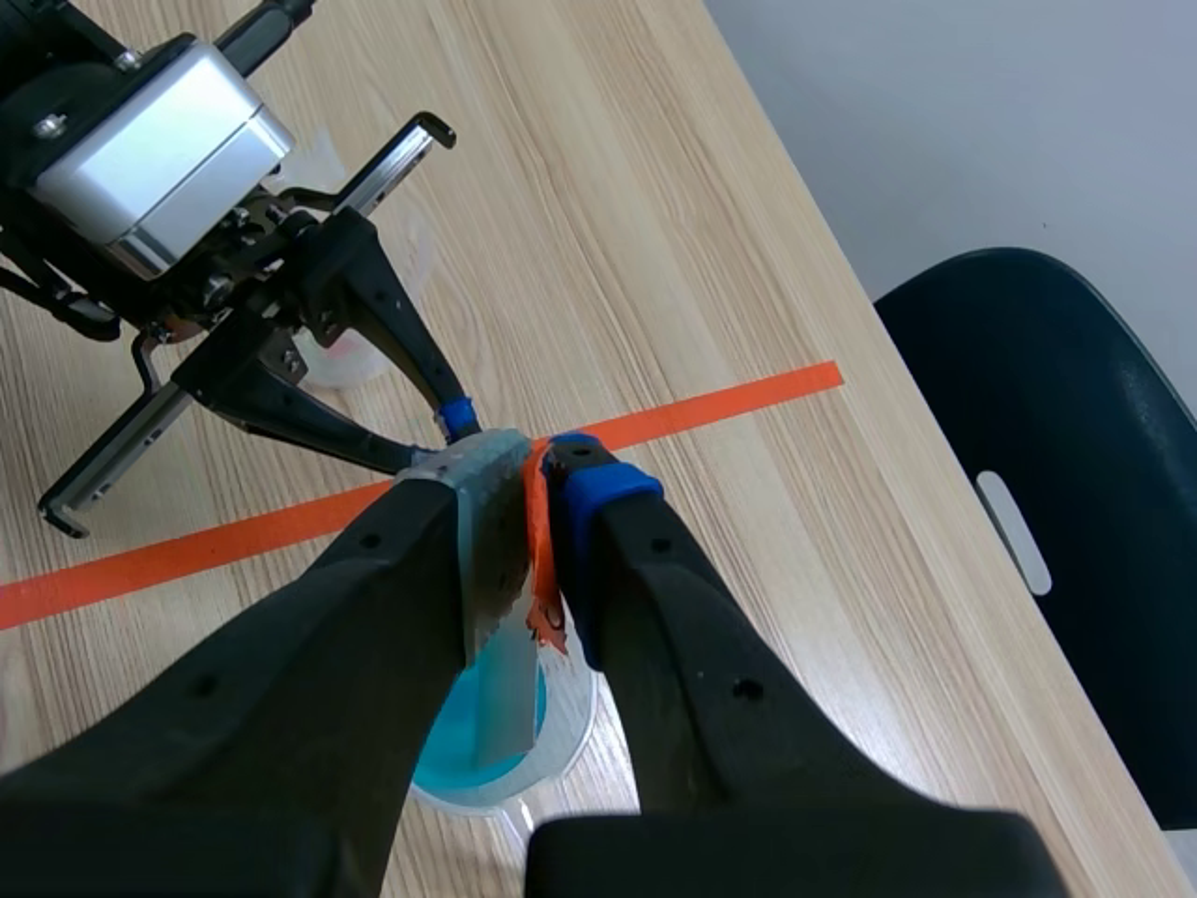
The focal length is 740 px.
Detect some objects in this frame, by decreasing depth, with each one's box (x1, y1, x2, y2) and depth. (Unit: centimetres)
- black chair: [877, 249, 1197, 829], 55.7 cm
- clear plastic cup: [411, 619, 597, 849], 33.4 cm

